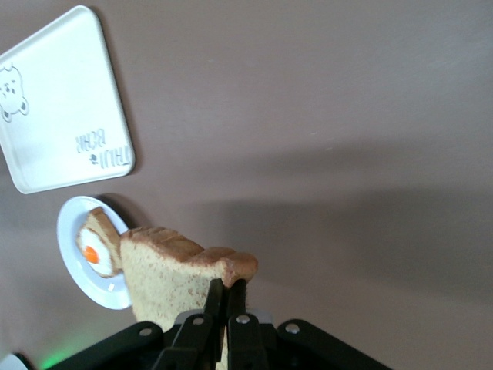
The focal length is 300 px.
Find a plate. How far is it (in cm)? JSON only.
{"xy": [108, 292], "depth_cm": 54.6}
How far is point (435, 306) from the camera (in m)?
0.33
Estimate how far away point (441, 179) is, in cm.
29.8
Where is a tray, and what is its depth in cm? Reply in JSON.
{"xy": [64, 131], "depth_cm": 54.2}
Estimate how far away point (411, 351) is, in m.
0.35
